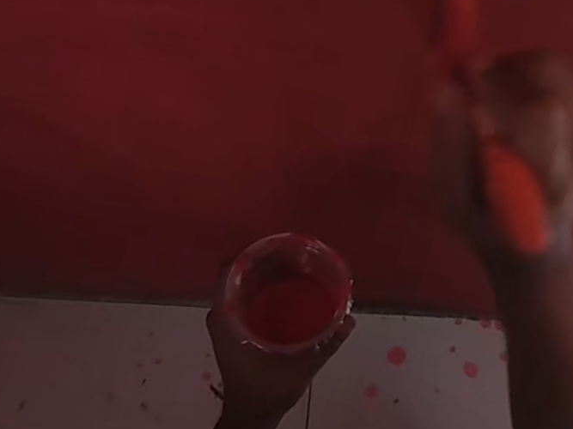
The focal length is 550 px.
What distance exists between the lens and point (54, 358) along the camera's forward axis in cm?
96.4

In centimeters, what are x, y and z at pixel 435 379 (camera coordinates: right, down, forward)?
(23.1, 25.6, 82.8)

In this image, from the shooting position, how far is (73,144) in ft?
2.160

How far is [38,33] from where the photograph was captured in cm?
56.0

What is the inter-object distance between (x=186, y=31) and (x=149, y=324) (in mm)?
485

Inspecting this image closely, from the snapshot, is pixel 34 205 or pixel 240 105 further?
pixel 240 105

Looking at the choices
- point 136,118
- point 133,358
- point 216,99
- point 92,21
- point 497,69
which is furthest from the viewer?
point 133,358

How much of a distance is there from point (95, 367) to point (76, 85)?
521 mm

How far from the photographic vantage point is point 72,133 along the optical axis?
65.3 centimetres

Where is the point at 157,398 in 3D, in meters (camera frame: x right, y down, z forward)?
(-0.209, 0.304, 0.932)

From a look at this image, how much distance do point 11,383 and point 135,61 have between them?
1.979 ft

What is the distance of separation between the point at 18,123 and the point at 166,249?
0.305 metres

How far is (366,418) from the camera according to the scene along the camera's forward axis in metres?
0.838

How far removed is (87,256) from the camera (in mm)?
753

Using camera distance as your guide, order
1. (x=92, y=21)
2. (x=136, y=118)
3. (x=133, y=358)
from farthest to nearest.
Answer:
1. (x=133, y=358)
2. (x=136, y=118)
3. (x=92, y=21)

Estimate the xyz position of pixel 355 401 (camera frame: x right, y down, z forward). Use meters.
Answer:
(0.109, 0.294, 0.850)

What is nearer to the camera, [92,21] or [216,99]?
[92,21]

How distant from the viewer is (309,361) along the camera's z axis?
0.406m

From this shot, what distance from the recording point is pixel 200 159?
0.814m

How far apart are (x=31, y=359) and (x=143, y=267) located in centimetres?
30.1

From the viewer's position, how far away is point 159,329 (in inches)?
37.43

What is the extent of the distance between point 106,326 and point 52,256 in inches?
11.16

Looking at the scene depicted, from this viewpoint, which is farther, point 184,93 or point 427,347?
point 427,347
